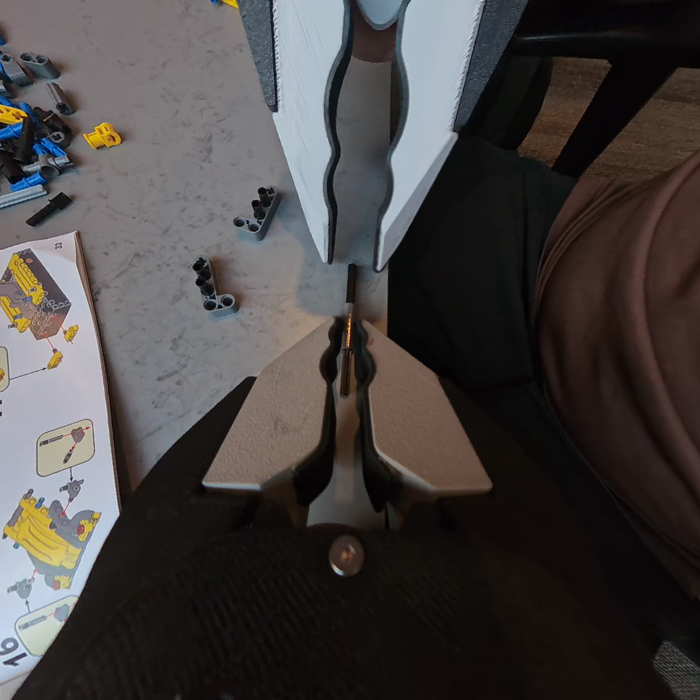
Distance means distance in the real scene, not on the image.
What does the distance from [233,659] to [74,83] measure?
0.941 feet

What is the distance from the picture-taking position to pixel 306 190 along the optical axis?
0.130 m

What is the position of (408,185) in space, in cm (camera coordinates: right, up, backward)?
(2.4, 6.9, -12.3)

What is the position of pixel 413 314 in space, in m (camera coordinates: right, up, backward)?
(0.066, 0.036, -0.304)

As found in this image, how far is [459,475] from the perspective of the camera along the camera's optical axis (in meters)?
0.067

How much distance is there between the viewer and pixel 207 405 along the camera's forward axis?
0.140 metres

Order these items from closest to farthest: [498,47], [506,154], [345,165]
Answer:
[498,47], [345,165], [506,154]

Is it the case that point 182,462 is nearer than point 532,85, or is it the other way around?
point 182,462

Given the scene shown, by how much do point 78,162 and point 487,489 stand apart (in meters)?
0.248

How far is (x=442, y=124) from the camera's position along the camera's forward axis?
0.359 feet

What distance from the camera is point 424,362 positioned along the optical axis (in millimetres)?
326

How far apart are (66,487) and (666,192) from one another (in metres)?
0.376

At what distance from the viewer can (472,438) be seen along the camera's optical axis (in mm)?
75

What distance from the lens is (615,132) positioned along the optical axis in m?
0.330

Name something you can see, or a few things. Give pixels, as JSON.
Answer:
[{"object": "thin black axle", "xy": [347, 333]}]

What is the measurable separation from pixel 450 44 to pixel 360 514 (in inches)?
7.16

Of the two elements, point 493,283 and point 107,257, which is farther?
point 493,283

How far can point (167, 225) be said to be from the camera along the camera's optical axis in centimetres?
16.0
